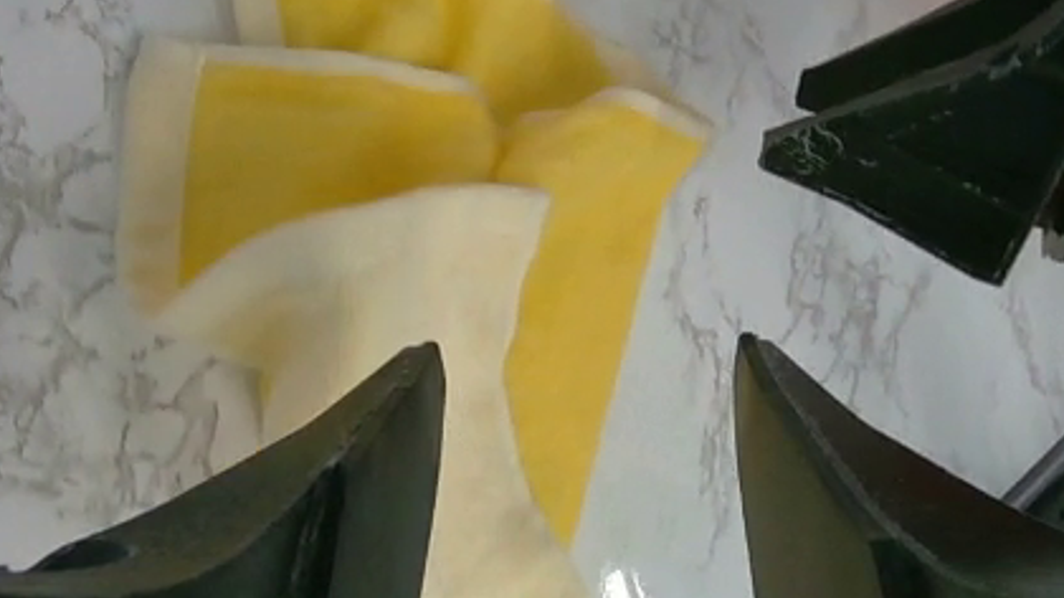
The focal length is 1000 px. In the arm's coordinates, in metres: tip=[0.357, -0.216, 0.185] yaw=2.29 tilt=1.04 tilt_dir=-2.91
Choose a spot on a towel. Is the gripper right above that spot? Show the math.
Towel: pixel (419, 160)
Spot straight below the gripper: (285, 314)
Gap right in the image ≈ 0.057 m
Gap up in the image ≈ 0.042 m
Image right, in the arm's axes = (cos(yaw), sin(yaw)) = (cos(2.29), sin(2.29)) = (-0.659, 0.752)
Image up, in the arm's axes = (-sin(yaw), cos(yaw)) = (-0.752, -0.659)
Move = gap right * image right + gap up * image up = 0.057 * (-0.659, 0.752) + 0.042 * (-0.752, -0.659) = (-0.069, 0.015) m
New position = tip + move = (0.357, -0.216) + (-0.069, 0.015) = (0.288, -0.201) m
Length of the move = sqrt((-0.069)^2 + 0.015^2) = 0.071 m
Lined up (within 0.02 m)? 0.071 >= 0.02, so no
